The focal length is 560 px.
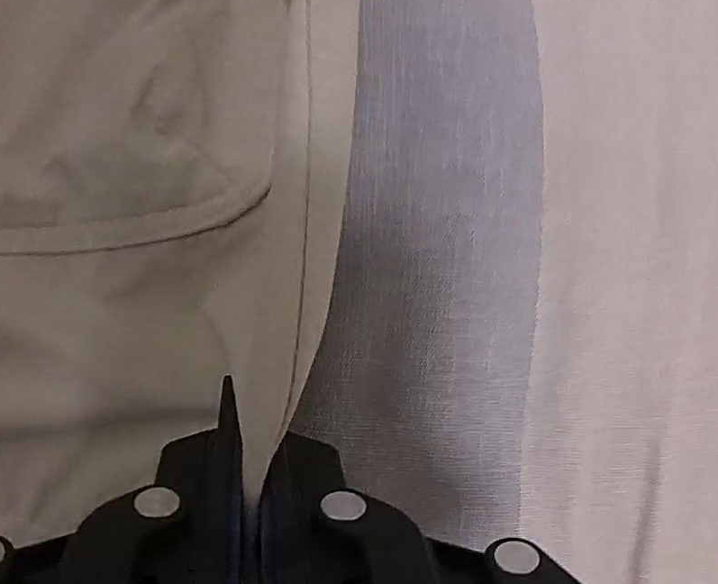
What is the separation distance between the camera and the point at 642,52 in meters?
0.192

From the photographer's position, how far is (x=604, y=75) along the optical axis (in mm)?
188

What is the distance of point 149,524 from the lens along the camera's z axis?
71mm

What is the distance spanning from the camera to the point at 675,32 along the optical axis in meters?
0.197

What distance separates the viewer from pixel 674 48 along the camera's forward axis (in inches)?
7.70

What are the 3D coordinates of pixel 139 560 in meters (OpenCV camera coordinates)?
(-0.029, 0.038, 0.066)

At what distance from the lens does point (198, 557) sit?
7.1 centimetres

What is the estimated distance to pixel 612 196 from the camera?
0.183 metres

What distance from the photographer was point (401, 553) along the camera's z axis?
0.073 m

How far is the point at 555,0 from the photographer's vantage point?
0.188m
